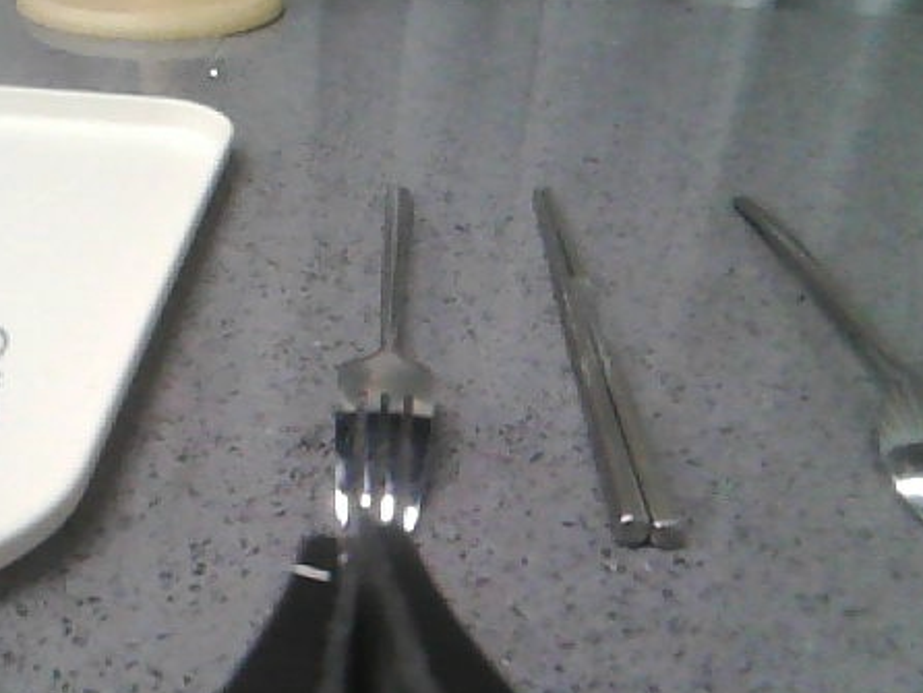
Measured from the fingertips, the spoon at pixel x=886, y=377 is 22.1 cm away.
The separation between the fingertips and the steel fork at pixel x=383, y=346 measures 16.8 cm.
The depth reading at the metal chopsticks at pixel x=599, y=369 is 27.4 cm.
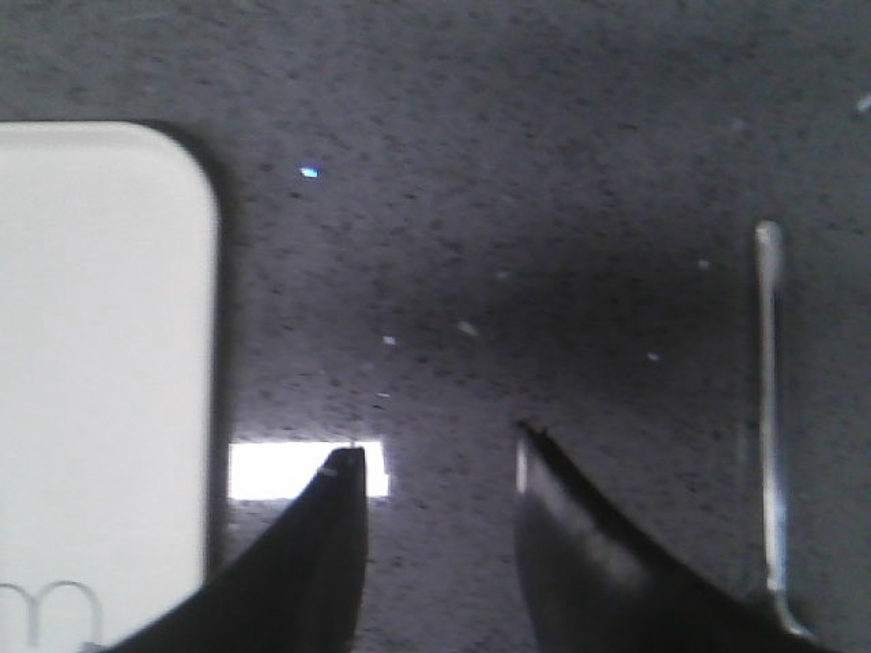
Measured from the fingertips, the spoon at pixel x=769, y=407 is 17.4 cm away.
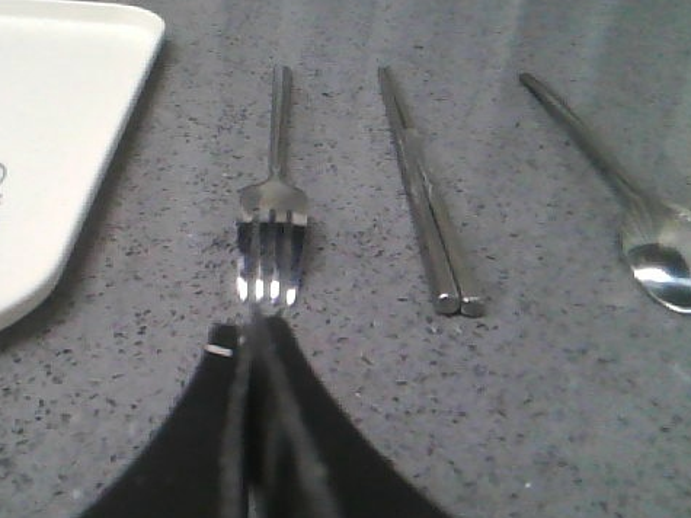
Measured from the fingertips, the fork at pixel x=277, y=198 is 14.4 cm away.
